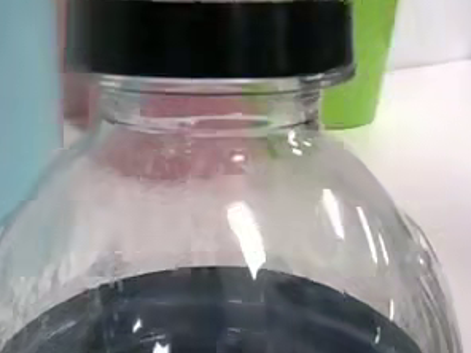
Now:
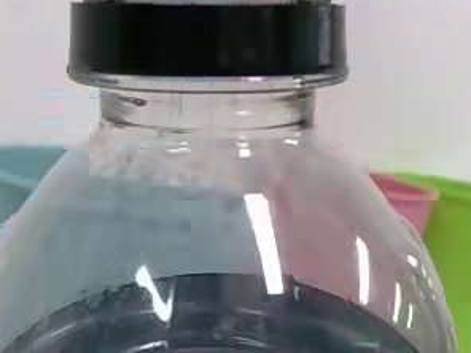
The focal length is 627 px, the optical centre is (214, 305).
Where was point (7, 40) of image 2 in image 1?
out of view
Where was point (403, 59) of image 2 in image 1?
out of view
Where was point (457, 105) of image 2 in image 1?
out of view
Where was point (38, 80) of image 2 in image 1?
out of view
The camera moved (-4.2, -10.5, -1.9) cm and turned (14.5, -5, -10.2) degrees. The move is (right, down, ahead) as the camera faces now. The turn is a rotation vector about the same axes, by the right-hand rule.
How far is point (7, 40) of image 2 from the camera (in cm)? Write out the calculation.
Match in image 1: out of view, so can't triangulate
Estimated depth ≈ 45.7 cm
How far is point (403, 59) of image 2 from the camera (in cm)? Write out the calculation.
Match in image 1: out of view, so can't triangulate
Estimated depth ≈ 62.6 cm
